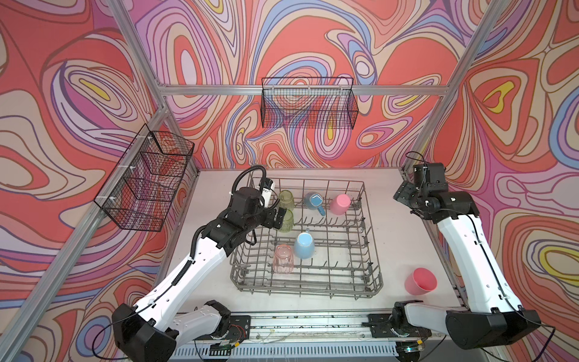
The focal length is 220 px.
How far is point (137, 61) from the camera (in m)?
0.81
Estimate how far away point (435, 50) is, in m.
0.84
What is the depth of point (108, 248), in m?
0.68
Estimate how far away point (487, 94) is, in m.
0.76
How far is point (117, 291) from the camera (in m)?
0.70
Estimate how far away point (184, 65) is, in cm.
86.6
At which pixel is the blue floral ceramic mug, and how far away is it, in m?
(312, 201), 0.898 m
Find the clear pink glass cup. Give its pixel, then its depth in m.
(283, 257), 0.784 m
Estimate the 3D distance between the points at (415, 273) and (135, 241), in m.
1.00
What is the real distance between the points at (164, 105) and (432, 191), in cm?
103.8
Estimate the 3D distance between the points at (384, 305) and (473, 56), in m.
0.98
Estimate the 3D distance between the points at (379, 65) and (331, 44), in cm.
21.4
